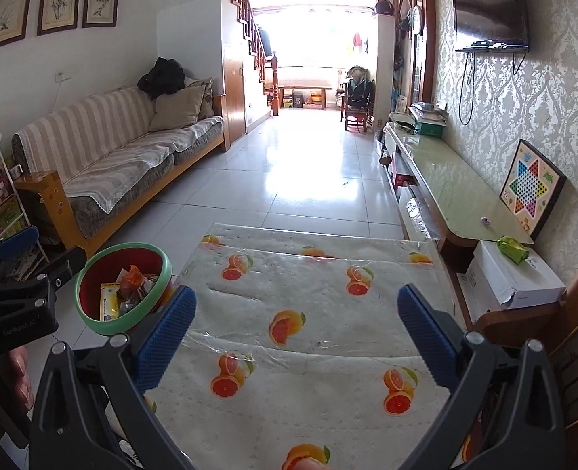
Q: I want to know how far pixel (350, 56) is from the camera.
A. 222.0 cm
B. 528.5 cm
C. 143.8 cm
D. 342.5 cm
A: D
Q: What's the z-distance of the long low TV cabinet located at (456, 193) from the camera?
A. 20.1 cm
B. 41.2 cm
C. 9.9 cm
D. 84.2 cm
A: D
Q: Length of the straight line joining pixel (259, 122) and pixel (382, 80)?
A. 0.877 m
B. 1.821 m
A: B
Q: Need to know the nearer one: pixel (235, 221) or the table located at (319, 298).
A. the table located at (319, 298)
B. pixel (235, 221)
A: A
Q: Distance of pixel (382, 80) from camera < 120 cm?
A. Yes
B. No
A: B
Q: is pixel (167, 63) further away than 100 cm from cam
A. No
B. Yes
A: B
